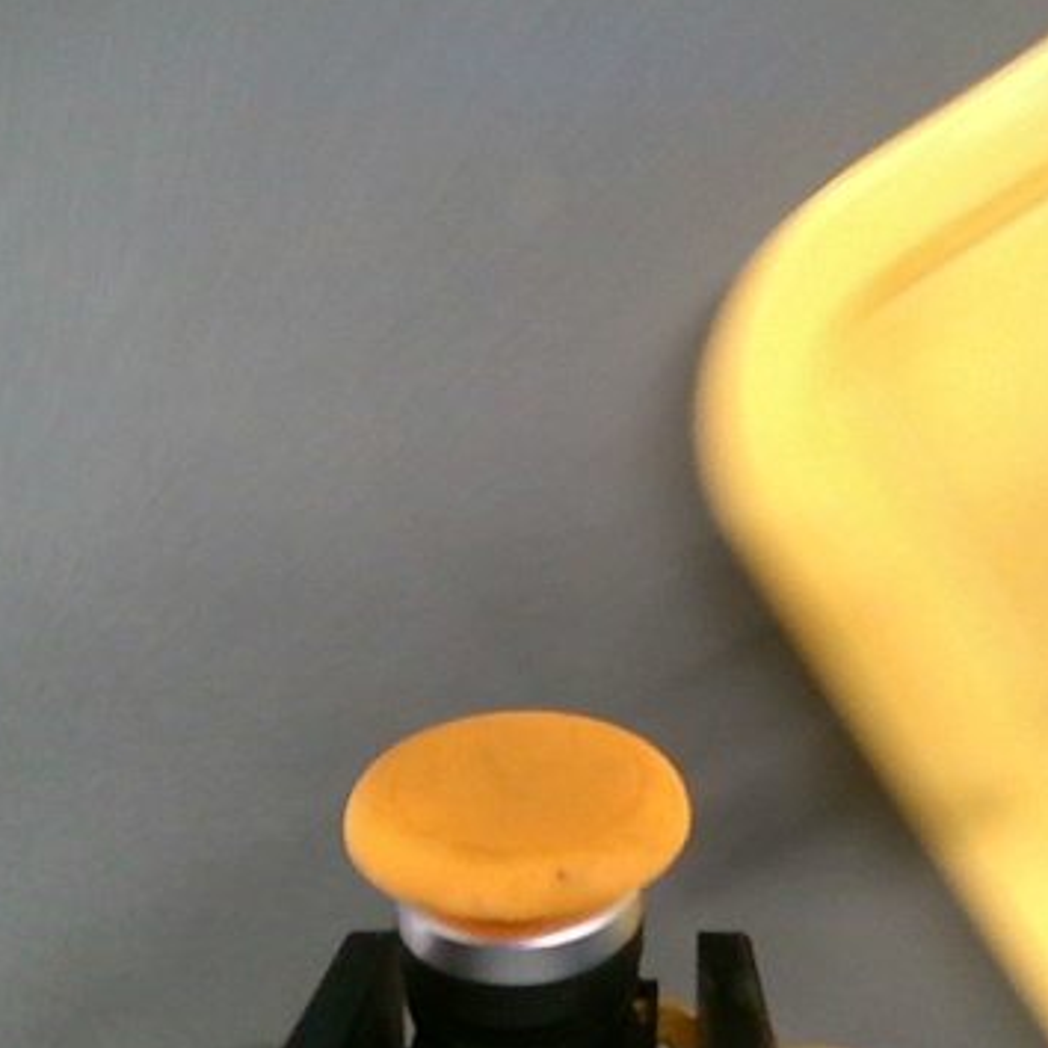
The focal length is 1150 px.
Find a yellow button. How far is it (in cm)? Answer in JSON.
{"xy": [507, 824], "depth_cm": 12.7}
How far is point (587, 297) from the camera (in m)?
0.187
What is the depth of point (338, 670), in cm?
21.2
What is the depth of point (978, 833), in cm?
19.9
